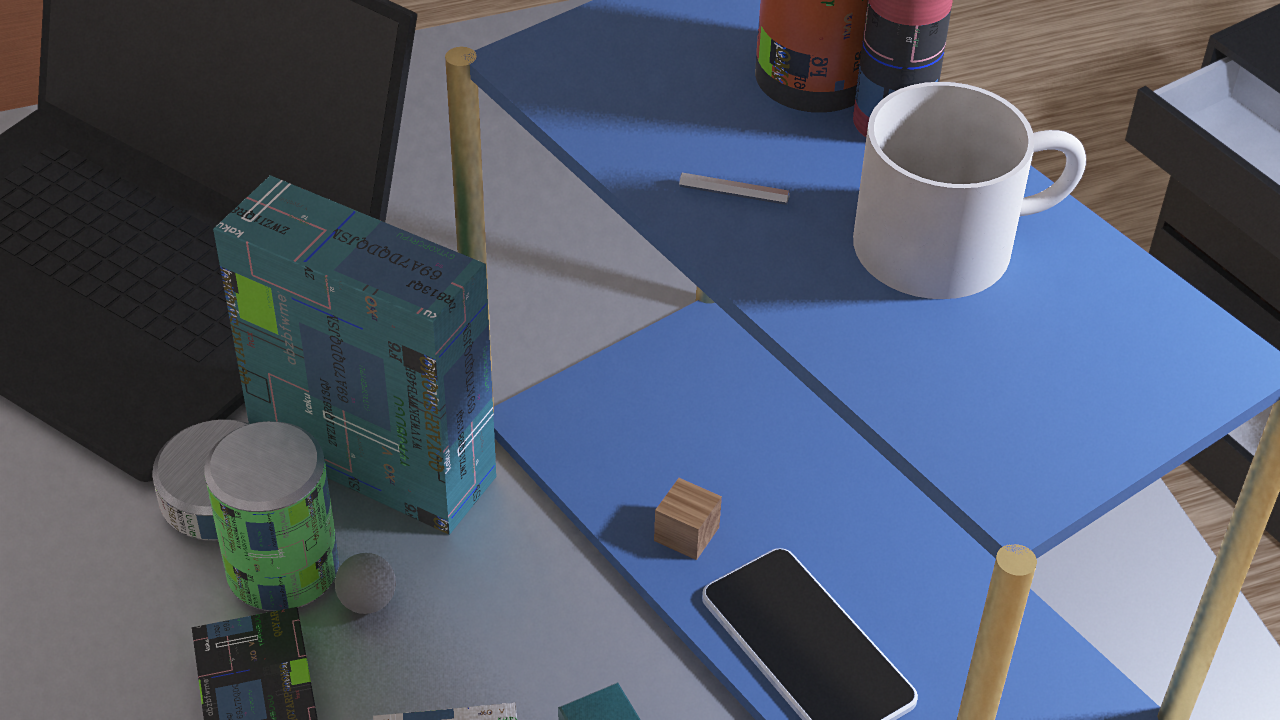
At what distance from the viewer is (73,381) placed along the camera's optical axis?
1.40 m

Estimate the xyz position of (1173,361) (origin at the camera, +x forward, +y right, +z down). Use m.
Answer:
(1.001, 0.271, 0.001)

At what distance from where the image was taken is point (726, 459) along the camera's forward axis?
4.478 feet

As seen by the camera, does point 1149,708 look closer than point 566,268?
Yes

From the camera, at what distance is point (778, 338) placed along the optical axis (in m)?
1.01

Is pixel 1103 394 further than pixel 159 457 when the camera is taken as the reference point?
No

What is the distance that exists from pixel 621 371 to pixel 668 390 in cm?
3.8

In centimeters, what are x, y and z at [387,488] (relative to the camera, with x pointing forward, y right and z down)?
(132.9, -17.0, 8.7)

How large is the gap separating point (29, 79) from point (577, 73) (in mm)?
1513

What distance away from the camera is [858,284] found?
3.398 ft

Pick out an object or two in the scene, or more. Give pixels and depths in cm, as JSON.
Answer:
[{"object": "laptop", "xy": [157, 188], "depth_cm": 154.7}, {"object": "phone", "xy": [807, 642], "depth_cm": 124.9}]

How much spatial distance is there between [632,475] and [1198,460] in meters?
1.25

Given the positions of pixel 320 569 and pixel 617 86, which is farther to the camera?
pixel 320 569

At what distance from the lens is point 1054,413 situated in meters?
0.97

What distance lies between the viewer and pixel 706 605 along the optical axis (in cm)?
127.4

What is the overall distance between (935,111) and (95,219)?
74.9 cm

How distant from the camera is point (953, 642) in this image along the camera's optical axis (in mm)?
1261

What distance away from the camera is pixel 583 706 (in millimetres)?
1187
